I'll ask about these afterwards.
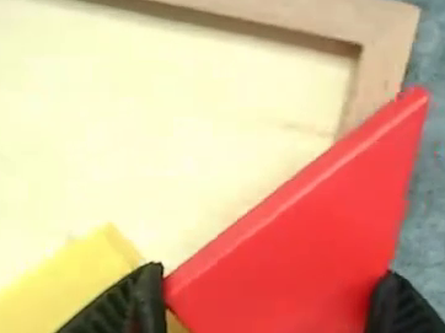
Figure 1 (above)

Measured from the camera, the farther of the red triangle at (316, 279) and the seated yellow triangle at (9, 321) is the seated yellow triangle.
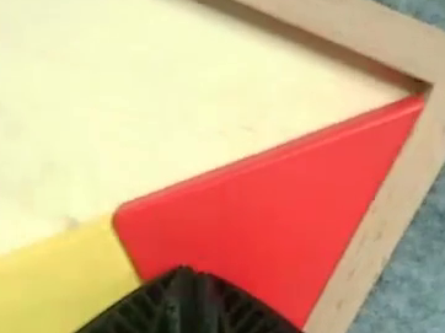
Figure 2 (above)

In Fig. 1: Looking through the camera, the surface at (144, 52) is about 128 mm away.
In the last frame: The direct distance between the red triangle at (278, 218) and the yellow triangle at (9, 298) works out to 63 mm.
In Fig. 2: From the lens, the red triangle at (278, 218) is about 116 mm away.
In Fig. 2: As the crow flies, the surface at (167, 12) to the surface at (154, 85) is 15 mm.
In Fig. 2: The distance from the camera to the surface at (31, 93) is 119 mm.
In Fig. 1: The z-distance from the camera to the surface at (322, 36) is 116 mm.
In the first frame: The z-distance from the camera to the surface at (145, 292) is 107 mm.
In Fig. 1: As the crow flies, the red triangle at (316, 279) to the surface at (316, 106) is 39 mm.
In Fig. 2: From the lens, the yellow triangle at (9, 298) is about 125 mm away.
